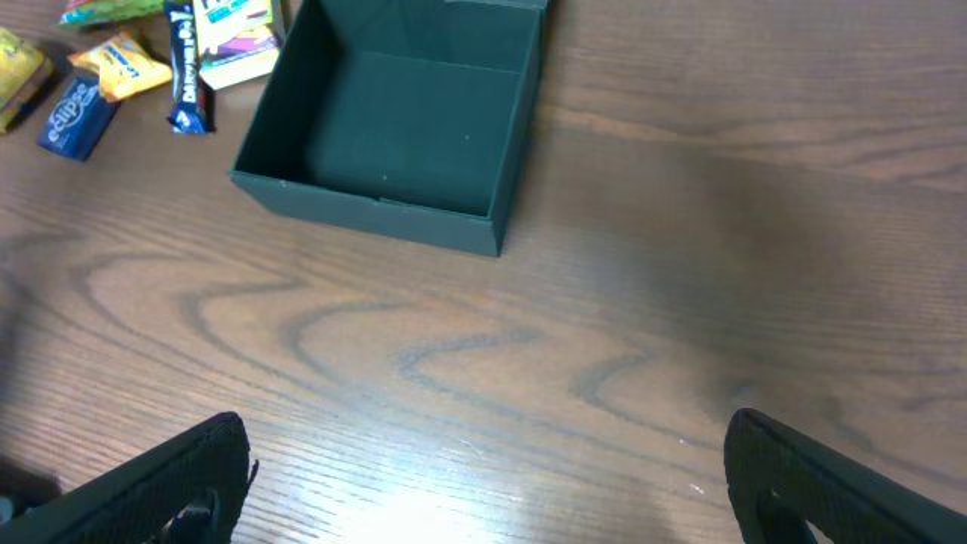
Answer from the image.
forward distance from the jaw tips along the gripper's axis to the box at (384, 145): 37.1 centimetres
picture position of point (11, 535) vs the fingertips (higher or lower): lower
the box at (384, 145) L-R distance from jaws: 8.7 centimetres left
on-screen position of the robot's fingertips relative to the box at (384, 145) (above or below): below
